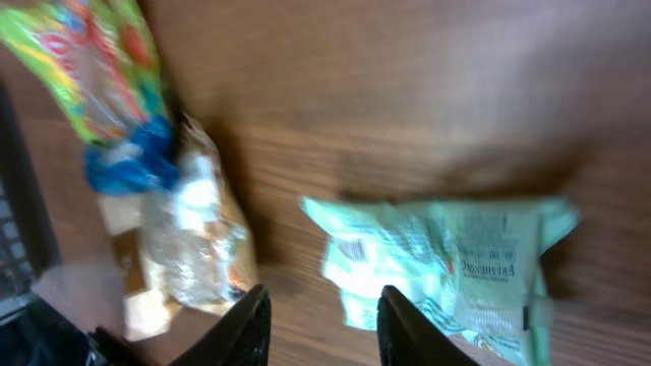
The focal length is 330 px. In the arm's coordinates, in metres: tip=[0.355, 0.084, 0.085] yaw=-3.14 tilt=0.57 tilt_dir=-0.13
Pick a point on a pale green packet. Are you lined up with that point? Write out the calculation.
Pale green packet: at (451, 249)
Where the gripper would land: (410, 206)
Offset right in the picture ≈ 0.022 m
Offset up in the picture ≈ -0.010 m
Picture right, in the arm's axes = (cos(yaw), sin(yaw)) = (cos(-3.14), sin(-3.14)) = (-1.000, -0.002)
Picture up, in the arm's axes = (-sin(yaw), cos(yaw)) = (0.002, -1.000)
Move = offset right * picture right + offset up * picture up = 0.022 * (-1.000, -0.002) + (-0.010) * (0.002, -1.000) = (-0.022, 0.010) m
New position = tip + move = (0.355, 0.084) + (-0.022, 0.010) = (0.333, 0.094) m
Length of the move = sqrt((-0.022)^2 + 0.010^2) = 0.024 m
Lined up (within 0.02 m)? 0.024 >= 0.02, so no
